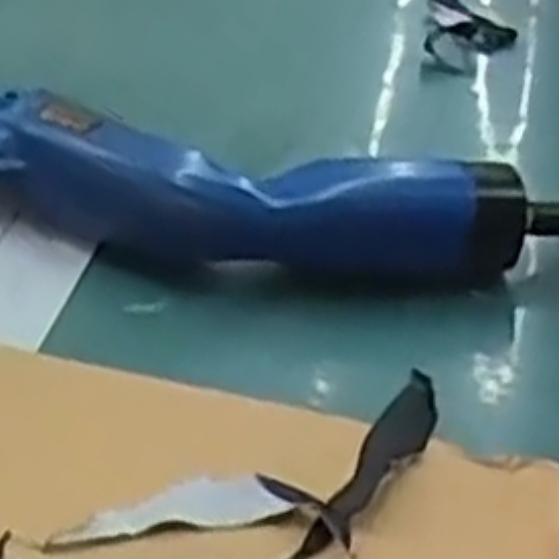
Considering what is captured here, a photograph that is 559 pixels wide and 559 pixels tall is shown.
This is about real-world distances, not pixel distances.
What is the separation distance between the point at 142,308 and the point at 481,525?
15.0cm

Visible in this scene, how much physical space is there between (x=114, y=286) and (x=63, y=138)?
0.191ft

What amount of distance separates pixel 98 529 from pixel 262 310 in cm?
13.6

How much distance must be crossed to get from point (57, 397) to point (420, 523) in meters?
0.120

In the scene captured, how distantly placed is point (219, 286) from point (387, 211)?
68 millimetres

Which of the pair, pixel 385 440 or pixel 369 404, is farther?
pixel 369 404

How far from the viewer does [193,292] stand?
499 millimetres

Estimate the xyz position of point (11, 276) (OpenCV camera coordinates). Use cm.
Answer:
(-9.9, -0.1, 49.4)

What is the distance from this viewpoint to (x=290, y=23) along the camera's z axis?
35.79 inches

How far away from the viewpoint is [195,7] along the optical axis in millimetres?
910

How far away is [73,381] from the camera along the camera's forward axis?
43.6 cm

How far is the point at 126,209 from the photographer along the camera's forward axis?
1.622ft

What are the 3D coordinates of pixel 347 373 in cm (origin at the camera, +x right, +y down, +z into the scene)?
(2.5, 3.5, 50.5)

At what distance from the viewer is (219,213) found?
48.5cm

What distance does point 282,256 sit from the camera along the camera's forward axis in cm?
49.3

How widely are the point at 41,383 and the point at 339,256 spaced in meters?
0.124

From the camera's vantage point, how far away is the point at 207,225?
0.489m

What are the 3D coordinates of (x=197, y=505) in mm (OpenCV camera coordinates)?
(-24, 66, 399)

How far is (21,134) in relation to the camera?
1.655ft
